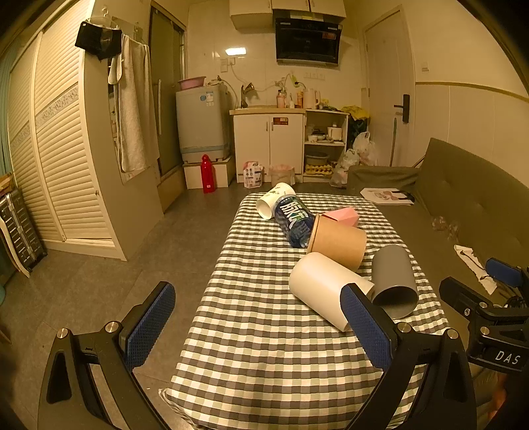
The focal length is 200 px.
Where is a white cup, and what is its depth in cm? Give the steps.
Position in the image: (265, 206)
Edges: (259, 214), (288, 185)
Size in pixels = sqrt((288 - 259)**2 + (214 - 185)**2) = 41 px
Actual size ~ 10.1 cm
Depth = focal length * actual size / size in pixels = 200 * 10.1 / 41 = 49.3 cm
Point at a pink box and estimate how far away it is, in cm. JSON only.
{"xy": [346, 215], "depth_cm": 37.9}
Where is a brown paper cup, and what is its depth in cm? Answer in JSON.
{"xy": [340, 242], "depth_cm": 28.7}
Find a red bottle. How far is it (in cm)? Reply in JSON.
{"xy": [206, 167], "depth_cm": 190.9}
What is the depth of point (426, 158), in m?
0.940
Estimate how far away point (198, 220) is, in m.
1.549
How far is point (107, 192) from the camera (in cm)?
93.3
